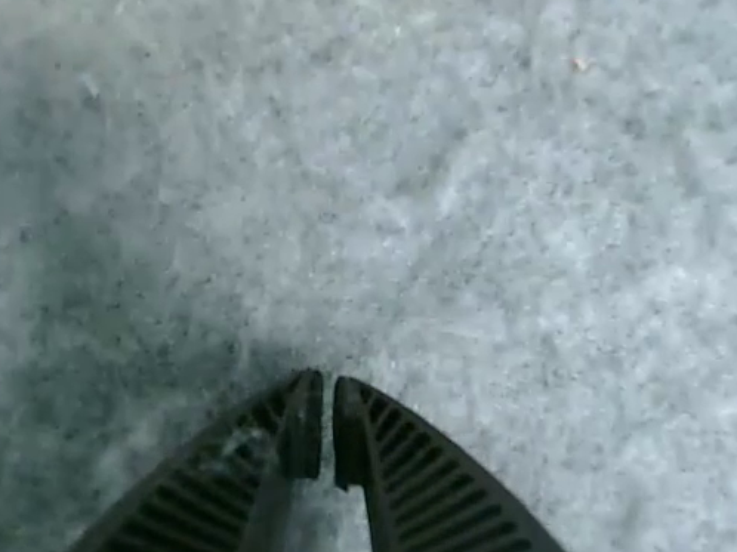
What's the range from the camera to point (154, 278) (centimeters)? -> Around 14.9cm
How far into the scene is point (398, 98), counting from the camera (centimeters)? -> Around 15.3cm
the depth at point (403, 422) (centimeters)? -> Around 11.1cm
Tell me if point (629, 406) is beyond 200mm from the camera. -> No
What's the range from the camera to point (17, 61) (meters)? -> Around 0.163m
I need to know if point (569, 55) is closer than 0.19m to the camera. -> Yes
